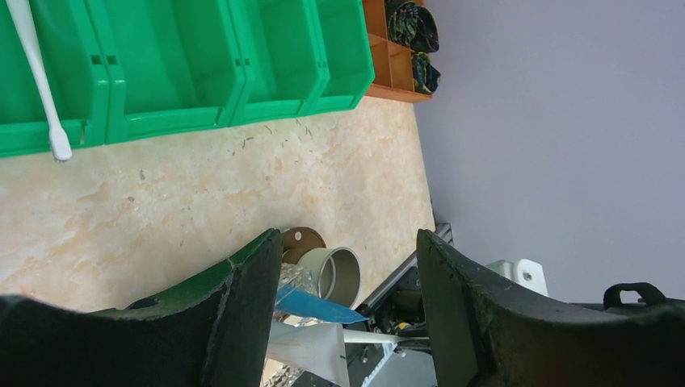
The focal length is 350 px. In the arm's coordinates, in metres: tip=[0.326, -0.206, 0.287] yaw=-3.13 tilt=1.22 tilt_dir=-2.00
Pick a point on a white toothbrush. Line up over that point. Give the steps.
White toothbrush: pixel (63, 147)
Going straight down, the gripper lands at: (129, 241)
Offset right in the image ≈ -0.067 m
Offset up in the image ≈ 0.067 m
Image right, in the arm's axes = (cos(yaw), sin(yaw)) = (cos(-3.13), sin(-3.13)) = (-1.000, -0.012)
Image up, in the arm's axes = (-sin(yaw), cos(yaw)) = (0.012, -1.000)
Move = offset right · image right + offset up · image up = -0.067 · (-1.000, -0.012) + 0.067 · (0.012, -1.000) = (0.068, -0.066) m
New position = tip + move = (0.326, -0.206) + (0.068, -0.066) = (0.394, -0.272) m
Distance to move = √(0.068² + (-0.066)²) = 0.095 m
Already lined up (within 0.02 m)? 0.095 ≥ 0.02, so no
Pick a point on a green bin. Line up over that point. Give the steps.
Green bin: pixel (167, 40)
Going straight down, the gripper lands at: (129, 241)
Offset right in the image ≈ 0.013 m
Offset up in the image ≈ 0.209 m
Image right, in the arm's axes = (cos(yaw), sin(yaw)) = (cos(-3.13), sin(-3.13)) = (-1.000, -0.012)
Image up, in the arm's axes = (-sin(yaw), cos(yaw)) = (0.012, -1.000)
Move = offset right · image right + offset up · image up = 0.013 · (-1.000, -0.012) + 0.209 · (0.012, -1.000) = (-0.010, -0.209) m
New position = tip + move = (0.326, -0.206) + (-0.010, -0.209) = (0.316, -0.415) m
Distance to move = √((-0.010)² + (-0.209)²) = 0.209 m
Already lined up (within 0.02 m)? 0.209 ≥ 0.02, so no
